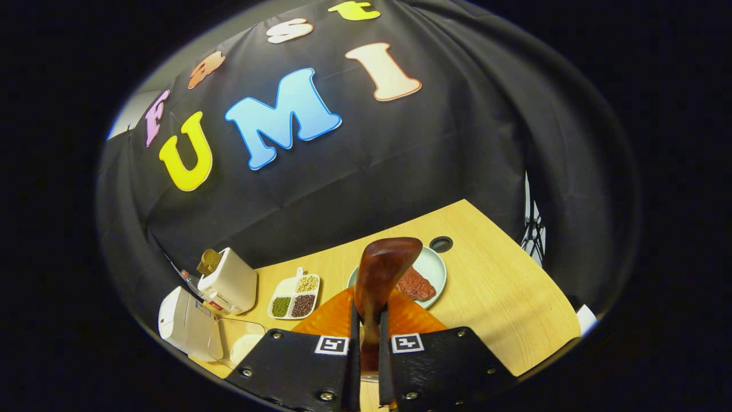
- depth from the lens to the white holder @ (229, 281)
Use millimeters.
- 370mm.
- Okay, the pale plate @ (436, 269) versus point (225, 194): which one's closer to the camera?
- The pale plate @ (436, 269).
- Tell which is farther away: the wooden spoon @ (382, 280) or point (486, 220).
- Point (486, 220).
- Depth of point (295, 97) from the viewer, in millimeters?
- 464mm.
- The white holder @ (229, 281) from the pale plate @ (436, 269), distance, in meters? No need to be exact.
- 0.53m.
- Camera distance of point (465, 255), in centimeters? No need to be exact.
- 32cm.
